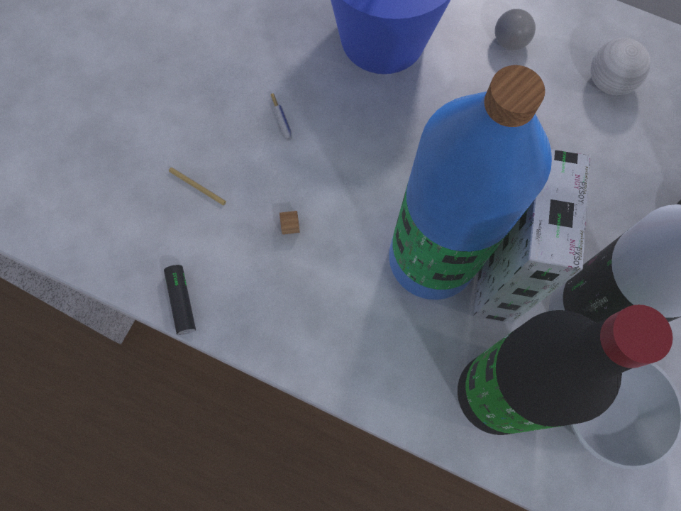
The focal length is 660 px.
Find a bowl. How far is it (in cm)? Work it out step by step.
Location: (636, 421)
Endpoints: (601, 459), (674, 385)
Size in pixels = sqrt((674 - 601)^2 + (459 - 385)^2) = 104 px
Physical size: about 9.3 cm
Distance = focal length * physical size / size in pixels = 660 * 9.3 / 104 = 59.0 cm
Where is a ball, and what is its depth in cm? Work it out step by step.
Location: (620, 66)
Endpoints: (620, 37), (620, 94)
Size in pixels = 94 - 37 = 57 px
Physical size: about 5.7 cm
Distance = focal length * physical size / size in pixels = 660 * 5.7 / 57 = 66.0 cm
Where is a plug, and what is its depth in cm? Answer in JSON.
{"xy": [281, 119], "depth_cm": 69.1}
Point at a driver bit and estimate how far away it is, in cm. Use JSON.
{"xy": [197, 186], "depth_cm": 67.3}
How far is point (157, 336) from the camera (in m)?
1.58
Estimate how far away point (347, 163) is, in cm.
68.9
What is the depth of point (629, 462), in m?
0.58
